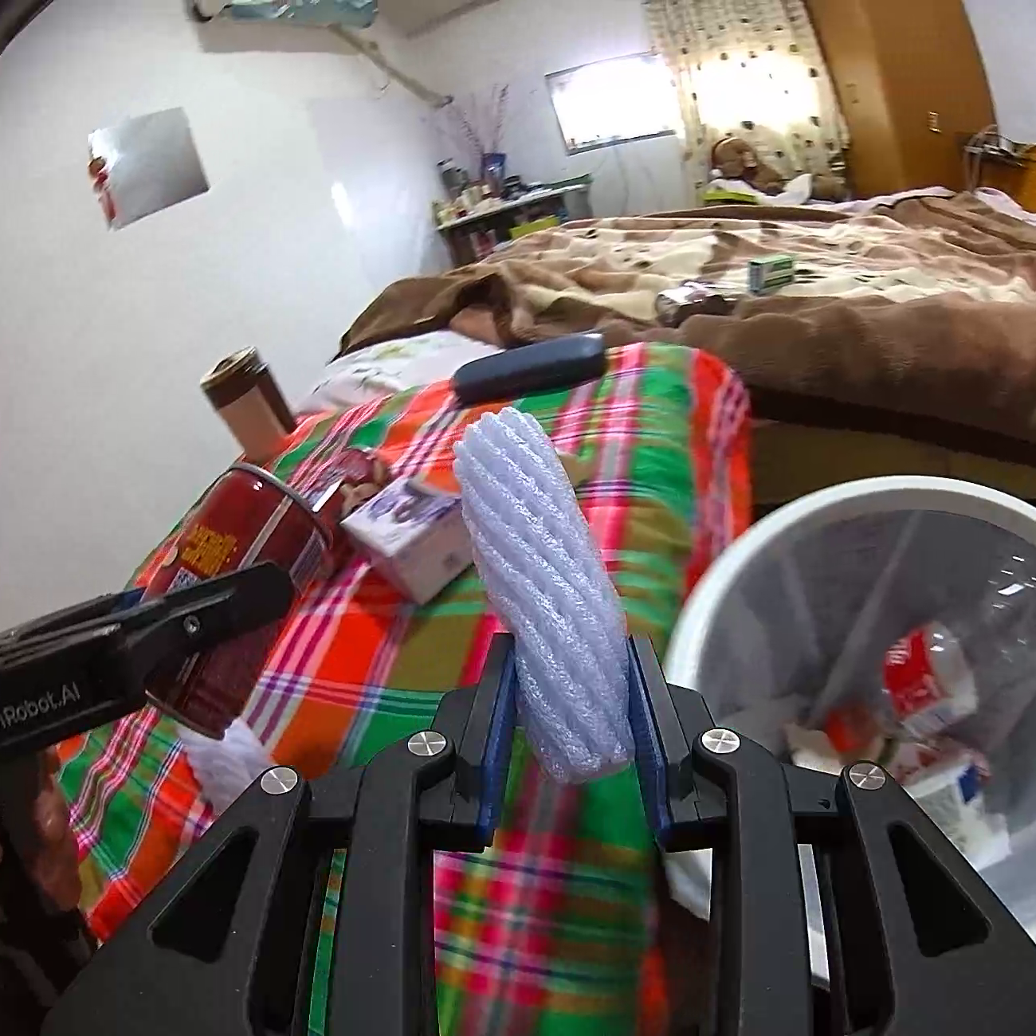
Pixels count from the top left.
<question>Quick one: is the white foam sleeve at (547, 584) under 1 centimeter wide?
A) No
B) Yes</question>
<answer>A) No</answer>
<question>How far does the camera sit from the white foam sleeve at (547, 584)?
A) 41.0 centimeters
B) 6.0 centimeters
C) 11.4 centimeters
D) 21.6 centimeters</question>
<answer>C) 11.4 centimeters</answer>
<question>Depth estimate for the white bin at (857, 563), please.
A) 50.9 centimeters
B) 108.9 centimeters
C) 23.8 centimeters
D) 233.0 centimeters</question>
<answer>C) 23.8 centimeters</answer>
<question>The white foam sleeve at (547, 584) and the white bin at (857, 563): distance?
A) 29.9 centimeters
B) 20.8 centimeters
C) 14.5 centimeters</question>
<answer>B) 20.8 centimeters</answer>
